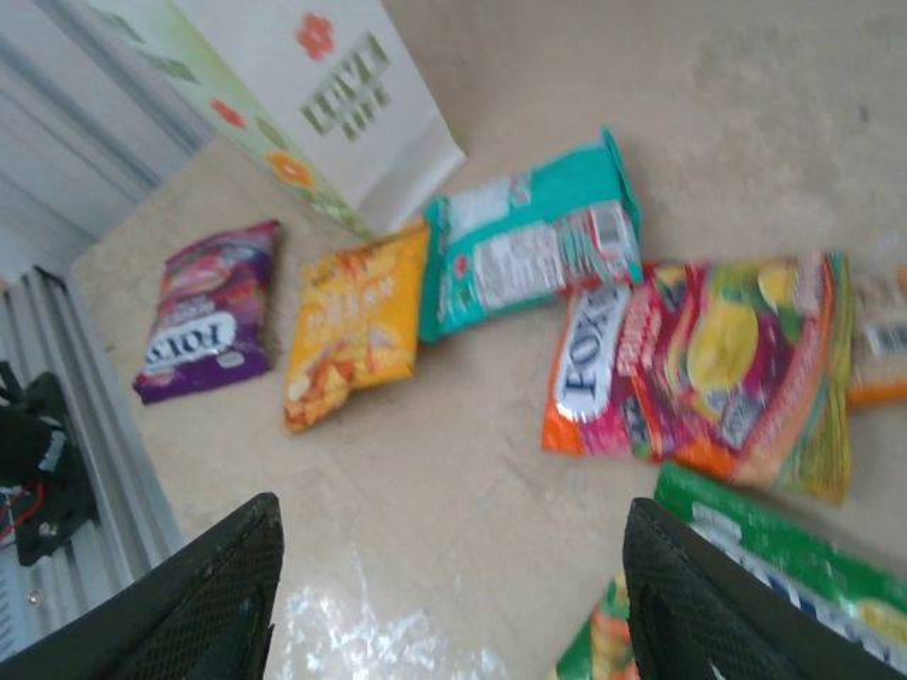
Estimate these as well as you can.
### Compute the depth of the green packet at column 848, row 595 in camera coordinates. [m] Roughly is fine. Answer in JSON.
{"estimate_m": 0.24}

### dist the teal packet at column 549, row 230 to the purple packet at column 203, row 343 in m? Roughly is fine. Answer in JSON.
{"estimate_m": 0.29}

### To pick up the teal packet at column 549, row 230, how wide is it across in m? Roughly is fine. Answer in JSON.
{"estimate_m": 0.15}

